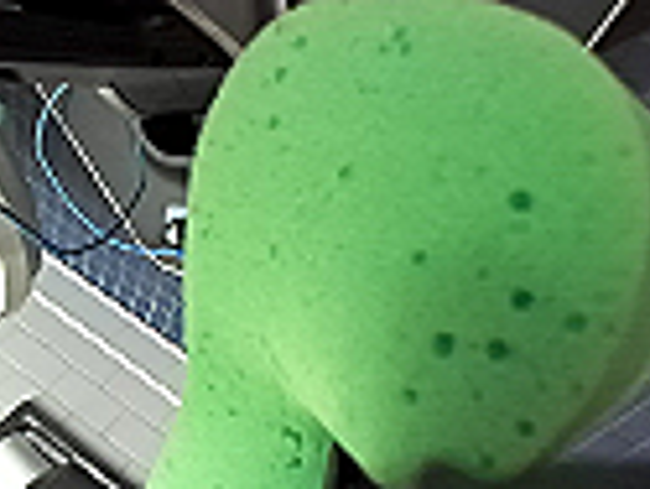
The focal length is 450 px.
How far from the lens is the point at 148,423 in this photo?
0.979 meters

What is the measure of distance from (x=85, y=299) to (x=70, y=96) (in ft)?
2.472

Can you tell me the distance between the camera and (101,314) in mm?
1080

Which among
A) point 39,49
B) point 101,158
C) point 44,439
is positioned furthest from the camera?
point 44,439

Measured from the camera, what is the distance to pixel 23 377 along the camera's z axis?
3.095 ft

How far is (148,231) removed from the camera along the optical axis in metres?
0.507

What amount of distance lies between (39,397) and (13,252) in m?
0.570

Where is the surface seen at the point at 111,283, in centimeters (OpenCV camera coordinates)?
(-51.3, 9.4, 105.7)

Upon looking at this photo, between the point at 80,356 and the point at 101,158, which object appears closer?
the point at 101,158

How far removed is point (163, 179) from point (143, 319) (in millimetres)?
745

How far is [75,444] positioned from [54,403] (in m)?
0.103

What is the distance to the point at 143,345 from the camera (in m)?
1.076

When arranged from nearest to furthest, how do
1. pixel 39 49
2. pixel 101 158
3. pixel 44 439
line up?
pixel 39 49
pixel 101 158
pixel 44 439

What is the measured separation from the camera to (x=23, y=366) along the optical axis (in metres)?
0.956

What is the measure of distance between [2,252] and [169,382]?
622 mm

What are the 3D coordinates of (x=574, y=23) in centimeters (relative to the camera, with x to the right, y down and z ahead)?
(15.2, -13.6, 28.9)

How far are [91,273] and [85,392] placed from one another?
28.2 cm

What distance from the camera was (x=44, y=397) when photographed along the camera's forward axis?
93.4cm

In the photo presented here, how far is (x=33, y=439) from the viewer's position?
871mm

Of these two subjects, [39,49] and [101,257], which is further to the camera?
[101,257]

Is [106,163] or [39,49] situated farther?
[106,163]

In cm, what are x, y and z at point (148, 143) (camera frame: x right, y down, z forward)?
(-16.9, -9.7, 42.3)

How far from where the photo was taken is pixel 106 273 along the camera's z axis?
3.426ft
